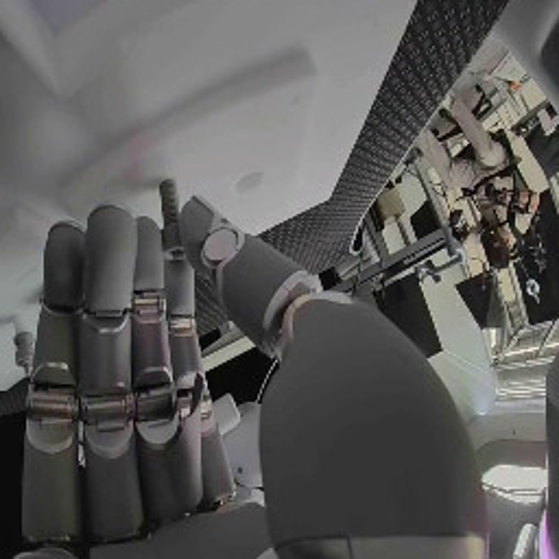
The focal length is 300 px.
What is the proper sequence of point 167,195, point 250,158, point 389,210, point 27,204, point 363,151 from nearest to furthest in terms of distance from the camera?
1. point 27,204
2. point 167,195
3. point 250,158
4. point 363,151
5. point 389,210

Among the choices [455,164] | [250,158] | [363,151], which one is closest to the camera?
[250,158]

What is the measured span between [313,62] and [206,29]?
0.169ft

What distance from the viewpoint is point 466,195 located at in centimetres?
224.9

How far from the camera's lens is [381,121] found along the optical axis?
0.643 feet

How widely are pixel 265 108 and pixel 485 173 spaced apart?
2527 mm

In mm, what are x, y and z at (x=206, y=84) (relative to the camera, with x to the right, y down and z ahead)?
(-24, -56, 94)

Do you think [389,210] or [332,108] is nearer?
[332,108]

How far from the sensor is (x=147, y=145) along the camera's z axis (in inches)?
3.92

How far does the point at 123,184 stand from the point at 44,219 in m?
0.037

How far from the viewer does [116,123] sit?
0.286 feet

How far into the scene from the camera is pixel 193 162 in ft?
0.399

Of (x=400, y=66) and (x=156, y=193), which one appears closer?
(x=156, y=193)

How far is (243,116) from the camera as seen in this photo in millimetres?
114

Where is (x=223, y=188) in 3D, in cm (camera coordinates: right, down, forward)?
(-2.9, -3.9, 15.3)

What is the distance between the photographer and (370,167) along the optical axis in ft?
0.869

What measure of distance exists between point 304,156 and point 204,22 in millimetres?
108

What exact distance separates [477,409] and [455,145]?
2.688m

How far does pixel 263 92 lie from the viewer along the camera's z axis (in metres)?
0.107

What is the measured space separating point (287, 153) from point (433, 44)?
100 millimetres

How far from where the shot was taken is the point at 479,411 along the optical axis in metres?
3.220

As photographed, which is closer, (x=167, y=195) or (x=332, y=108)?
(x=167, y=195)

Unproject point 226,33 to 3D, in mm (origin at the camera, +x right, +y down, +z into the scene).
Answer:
(-15, -63, 82)
